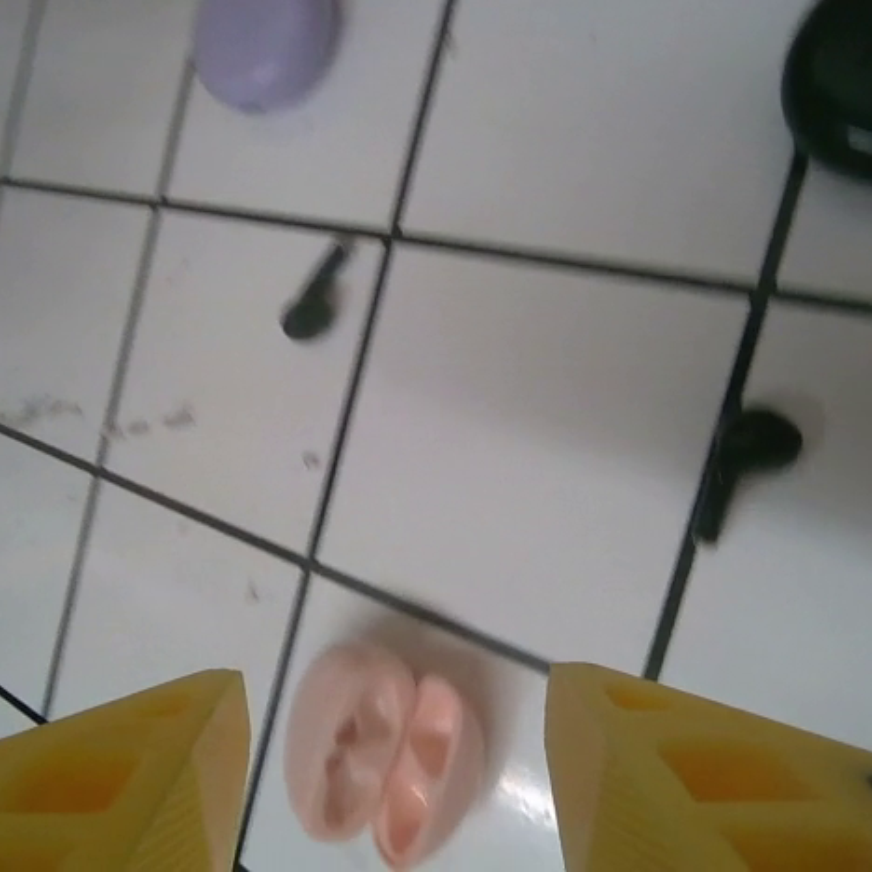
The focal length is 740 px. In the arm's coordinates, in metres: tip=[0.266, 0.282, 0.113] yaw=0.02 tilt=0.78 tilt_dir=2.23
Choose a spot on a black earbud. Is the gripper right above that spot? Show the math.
Black earbud: at (315, 295)
Spot straight below the gripper: (601, 619)
Error right in the image ≈ -0.078 m
Error up in the image ≈ 0.094 m
Image right, in the arm's axes = (cos(yaw), sin(yaw)) = (cos(0.02), sin(0.02)) = (1.000, 0.020)
Image up, in the arm's axes = (-sin(yaw), cos(yaw)) = (-0.020, 1.000)
Move = error right × image right + error up × image up = -0.078 × (1.000, 0.020) + 0.094 × (-0.020, 1.000) = (-0.080, 0.092) m
Goal = tip + move = (0.266, 0.282) + (-0.080, 0.092) = (0.186, 0.374) m
Length of the move = √((-0.080)² + 0.092²) = 0.122 m
Lined up (within 0.02 m)? 0.122 ≥ 0.02, so no
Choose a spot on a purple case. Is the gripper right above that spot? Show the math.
Purple case: at (271, 43)
Spot straight below the gripper: (601, 619)
Error right in the image ≈ -0.082 m
Error up in the image ≈ 0.168 m
Image right, in the arm's axes = (cos(yaw), sin(yaw)) = (cos(0.02), sin(0.02)) = (1.000, 0.020)
Image up, in the arm's axes = (-sin(yaw), cos(yaw)) = (-0.020, 1.000)
Move = error right × image right + error up × image up = -0.082 × (1.000, 0.020) + 0.168 × (-0.020, 1.000) = (-0.085, 0.166) m
Goal = tip + move = (0.266, 0.282) + (-0.085, 0.166) = (0.181, 0.448) m
Length of the move = √((-0.085)² + 0.166²) = 0.186 m
Lined up (within 0.02 m)? 0.186 ≥ 0.02, so no
